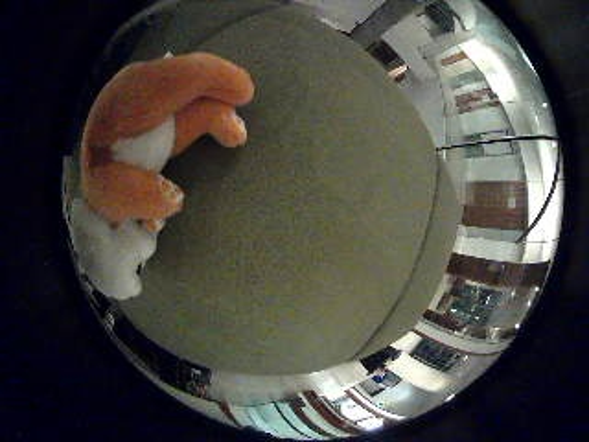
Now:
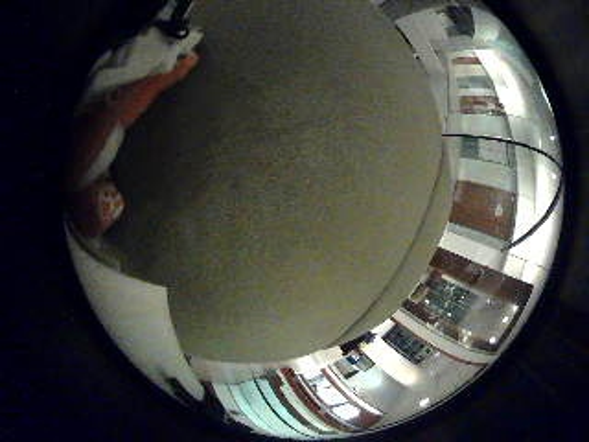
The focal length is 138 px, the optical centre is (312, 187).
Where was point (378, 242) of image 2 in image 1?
[385, 253]
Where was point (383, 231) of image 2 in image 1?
[388, 244]
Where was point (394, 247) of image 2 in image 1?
[402, 257]
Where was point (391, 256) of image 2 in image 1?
[400, 266]
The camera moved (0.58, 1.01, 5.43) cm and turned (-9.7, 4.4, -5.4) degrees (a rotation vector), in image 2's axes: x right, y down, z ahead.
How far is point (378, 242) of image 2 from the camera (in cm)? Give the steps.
Match in image 1: (385, 253)
Lens distortion: too large to triangulate
Estimated depth: about 17.0 cm
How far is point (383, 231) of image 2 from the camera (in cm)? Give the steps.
Match in image 1: (388, 244)
Lens distortion: too large to triangulate
Estimated depth: about 17.0 cm
